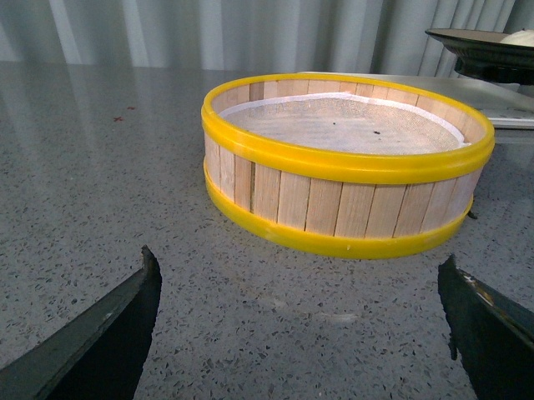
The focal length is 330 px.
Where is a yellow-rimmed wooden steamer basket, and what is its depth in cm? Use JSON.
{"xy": [325, 202], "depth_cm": 18.5}
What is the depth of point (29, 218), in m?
0.223
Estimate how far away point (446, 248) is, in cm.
21.6
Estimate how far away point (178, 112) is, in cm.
43.7
